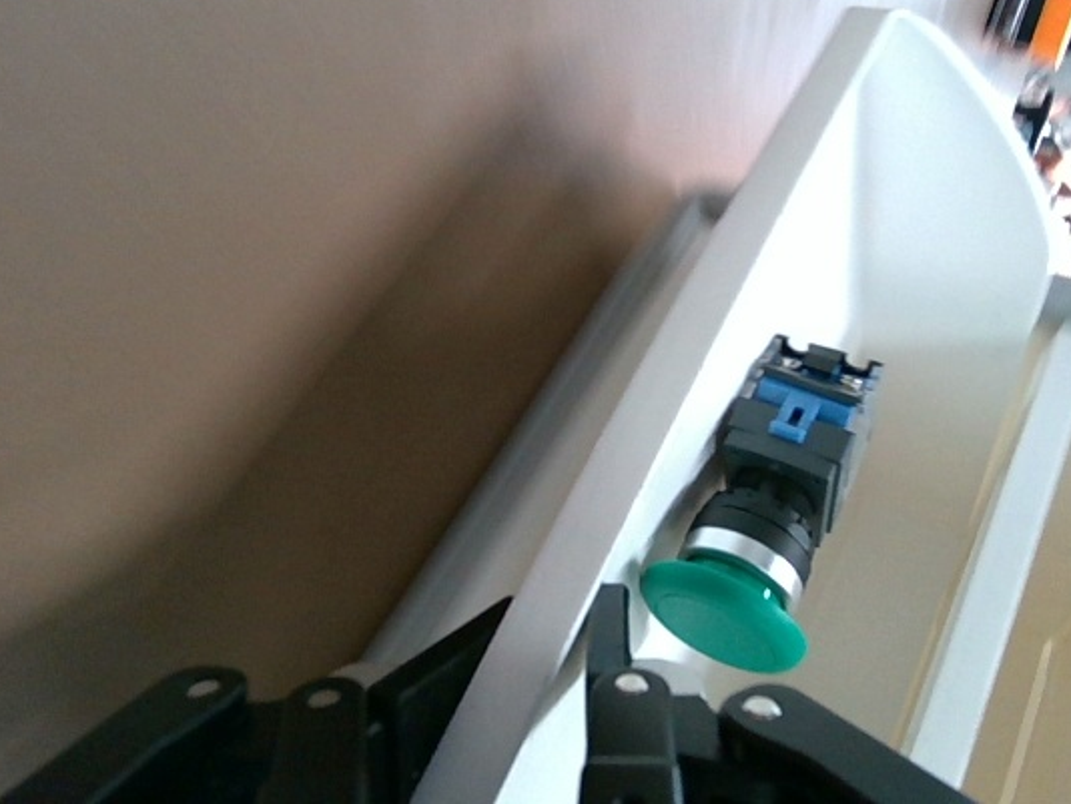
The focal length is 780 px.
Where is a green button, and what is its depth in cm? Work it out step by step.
Position in the image: (717, 604)
Endpoints: (646, 569), (805, 649)
Span in the image = sqrt((805 - 646)^2 + (649 - 569)^2) = 178 px
Real span: about 3.7 cm
Depth = focal length * real span / span in the image = 780 * 3.7 / 178 = 16.2 cm
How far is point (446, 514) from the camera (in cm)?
24.3
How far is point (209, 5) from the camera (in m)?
0.131
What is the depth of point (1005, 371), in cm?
27.2
